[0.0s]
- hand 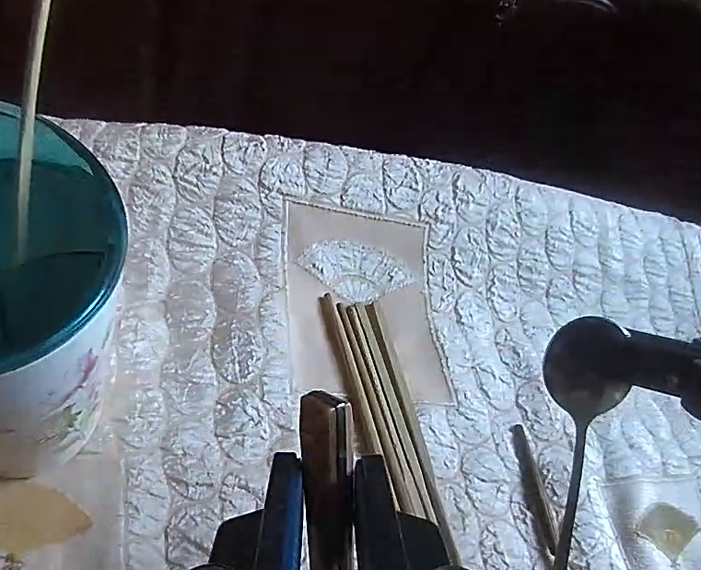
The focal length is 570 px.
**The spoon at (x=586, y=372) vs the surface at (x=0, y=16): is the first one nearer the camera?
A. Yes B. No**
A. Yes

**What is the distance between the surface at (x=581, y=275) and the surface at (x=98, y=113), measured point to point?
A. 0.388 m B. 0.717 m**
B. 0.717 m

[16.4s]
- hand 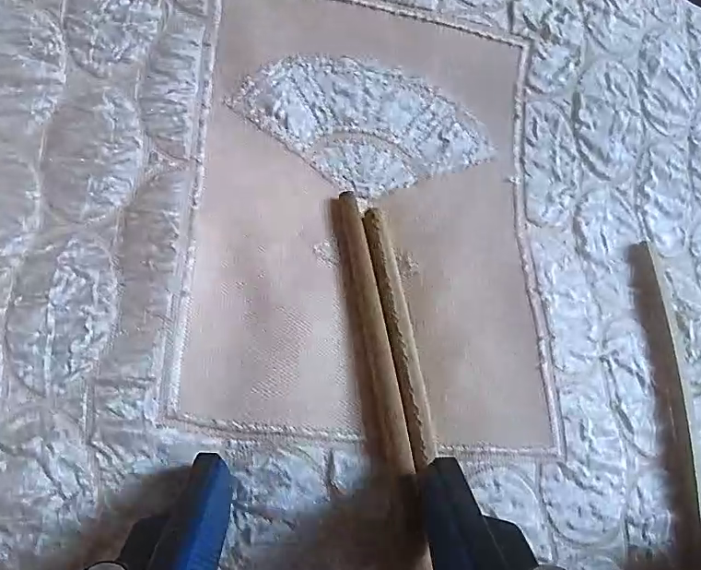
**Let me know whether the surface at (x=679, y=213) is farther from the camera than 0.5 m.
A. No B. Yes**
A. No

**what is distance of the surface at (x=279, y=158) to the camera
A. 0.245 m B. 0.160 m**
B. 0.160 m

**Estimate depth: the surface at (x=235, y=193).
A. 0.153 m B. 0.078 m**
A. 0.153 m

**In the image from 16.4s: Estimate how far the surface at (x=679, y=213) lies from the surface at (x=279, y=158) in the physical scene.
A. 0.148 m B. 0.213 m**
A. 0.148 m

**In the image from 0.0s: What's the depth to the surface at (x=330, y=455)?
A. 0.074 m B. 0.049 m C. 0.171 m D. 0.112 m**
D. 0.112 m

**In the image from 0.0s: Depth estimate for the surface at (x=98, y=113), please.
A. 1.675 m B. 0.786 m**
B. 0.786 m

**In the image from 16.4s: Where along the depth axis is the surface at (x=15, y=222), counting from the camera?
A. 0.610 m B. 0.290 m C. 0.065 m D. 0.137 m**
D. 0.137 m

